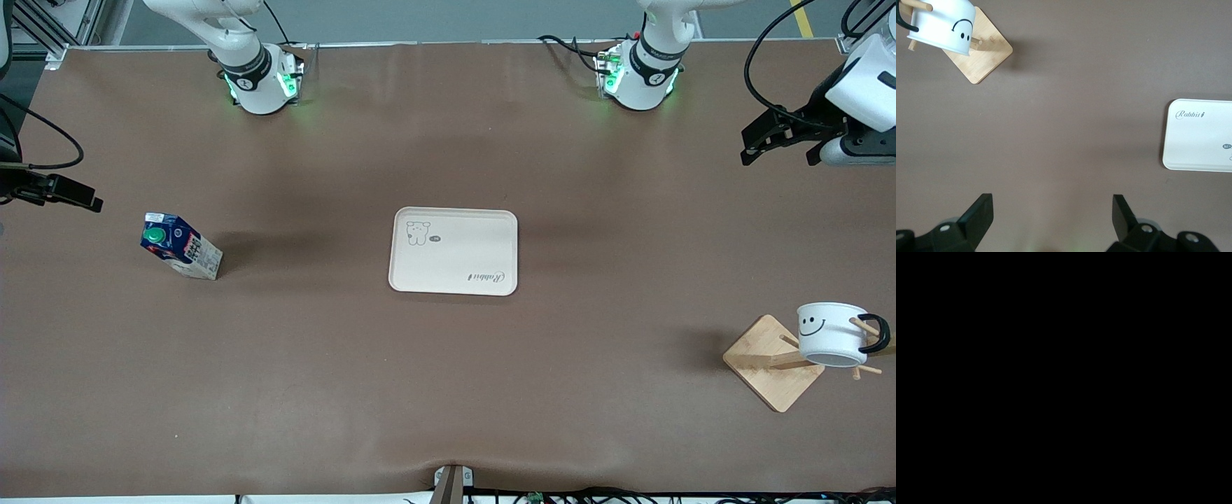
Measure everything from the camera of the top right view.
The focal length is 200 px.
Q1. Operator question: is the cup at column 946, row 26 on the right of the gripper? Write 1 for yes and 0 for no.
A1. 0

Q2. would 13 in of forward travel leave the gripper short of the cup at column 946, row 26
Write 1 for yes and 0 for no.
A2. 0

